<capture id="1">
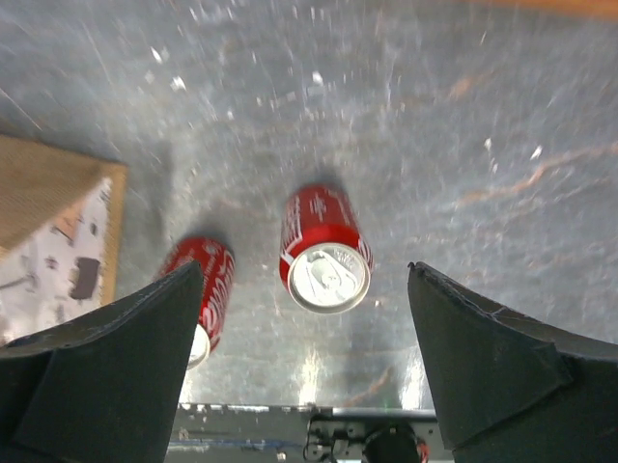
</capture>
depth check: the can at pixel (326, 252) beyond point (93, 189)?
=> No
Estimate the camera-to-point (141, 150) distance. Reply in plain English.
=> It's 31.8 cm away.
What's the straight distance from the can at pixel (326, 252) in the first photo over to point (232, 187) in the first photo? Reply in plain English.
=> Around 13.6 cm, point to point.
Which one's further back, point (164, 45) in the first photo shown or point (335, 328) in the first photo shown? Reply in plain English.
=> Point (335, 328) in the first photo shown is further.
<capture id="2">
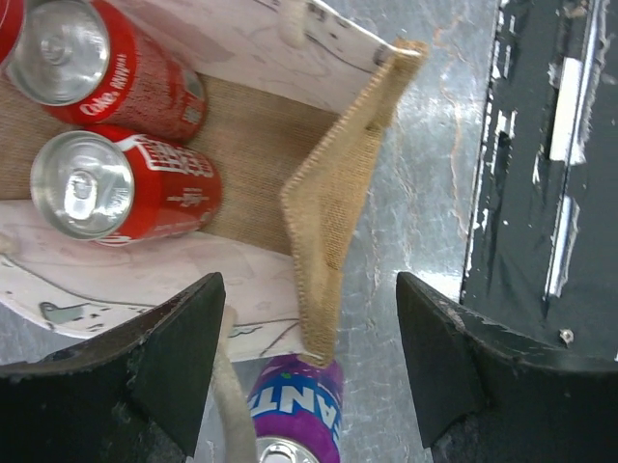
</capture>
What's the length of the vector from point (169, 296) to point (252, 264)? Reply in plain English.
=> About 6.0 cm apart.
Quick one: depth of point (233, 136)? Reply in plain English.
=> Roughly 28.7 cm from the viewpoint.
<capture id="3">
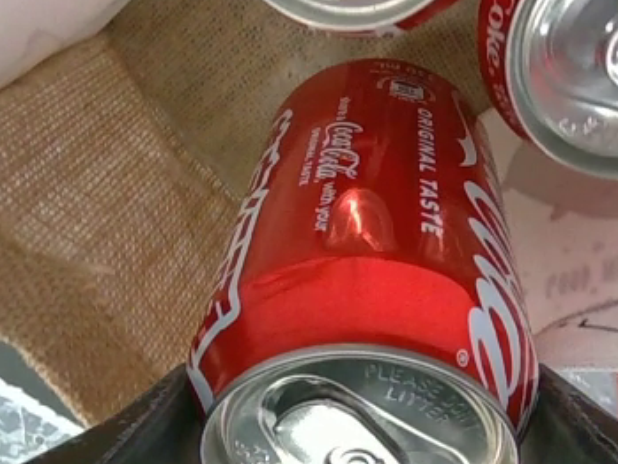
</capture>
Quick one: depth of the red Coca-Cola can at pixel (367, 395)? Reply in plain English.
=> 10.9 cm from the camera.
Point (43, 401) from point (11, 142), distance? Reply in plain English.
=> Estimated: 24.1 cm.
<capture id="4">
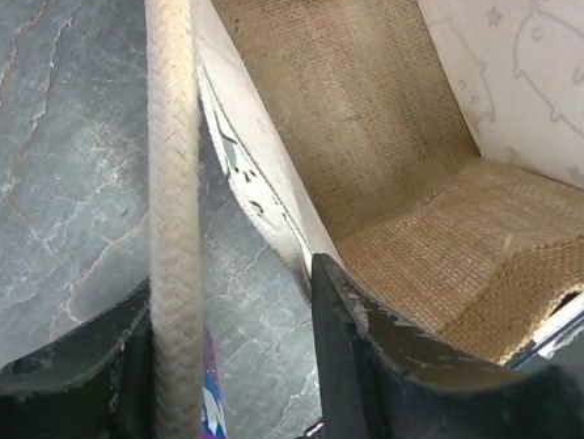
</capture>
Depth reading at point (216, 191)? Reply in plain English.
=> The depth is 28.6 cm.
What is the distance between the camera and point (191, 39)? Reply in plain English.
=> About 11.0 cm from the camera.
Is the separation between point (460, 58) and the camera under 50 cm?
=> Yes
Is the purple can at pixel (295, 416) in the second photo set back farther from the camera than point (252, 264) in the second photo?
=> No
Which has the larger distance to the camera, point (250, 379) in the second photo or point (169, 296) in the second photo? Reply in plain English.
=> Farther: point (250, 379) in the second photo
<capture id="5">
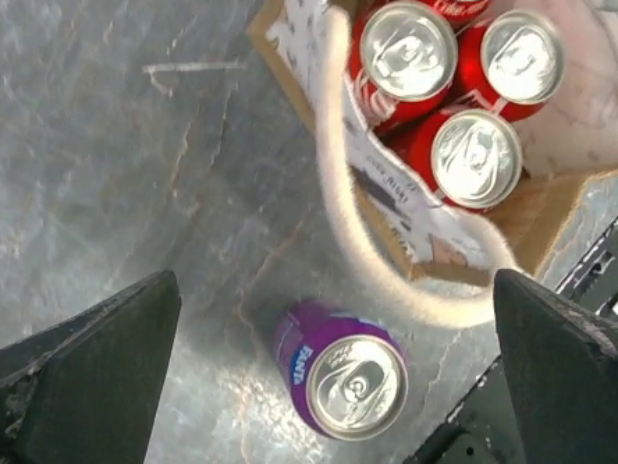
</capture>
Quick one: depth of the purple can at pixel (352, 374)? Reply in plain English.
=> Looks like 27.8 cm.
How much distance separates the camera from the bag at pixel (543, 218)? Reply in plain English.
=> Somewhere near 27.4 cm.
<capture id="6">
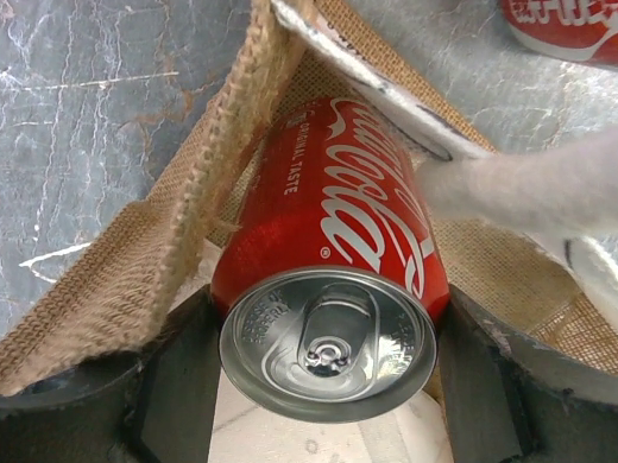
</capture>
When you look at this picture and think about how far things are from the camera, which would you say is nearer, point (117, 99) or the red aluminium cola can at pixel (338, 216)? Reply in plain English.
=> The red aluminium cola can at pixel (338, 216) is nearer the lens.
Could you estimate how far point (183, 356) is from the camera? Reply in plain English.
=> Maybe 10.1 cm.
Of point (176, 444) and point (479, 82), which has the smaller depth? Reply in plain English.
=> I'd say point (176, 444).
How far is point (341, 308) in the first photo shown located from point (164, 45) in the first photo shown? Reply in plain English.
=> Looks like 23.8 cm.
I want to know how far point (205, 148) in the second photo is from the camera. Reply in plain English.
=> Depth: 29.0 cm.
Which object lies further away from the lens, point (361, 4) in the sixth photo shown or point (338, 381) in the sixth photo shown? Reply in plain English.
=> Looks like point (361, 4) in the sixth photo shown.
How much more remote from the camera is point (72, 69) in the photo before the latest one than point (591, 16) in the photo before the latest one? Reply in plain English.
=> It's 7.6 cm deeper.
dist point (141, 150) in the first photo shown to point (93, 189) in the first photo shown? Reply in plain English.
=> 5.0 cm or so.
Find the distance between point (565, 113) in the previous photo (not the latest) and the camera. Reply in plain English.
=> The camera is 33.6 cm from point (565, 113) in the previous photo (not the latest).
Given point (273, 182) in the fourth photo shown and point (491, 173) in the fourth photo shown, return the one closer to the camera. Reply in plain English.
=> Point (273, 182) in the fourth photo shown.
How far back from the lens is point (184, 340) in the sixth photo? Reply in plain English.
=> I'd say 10.3 cm.
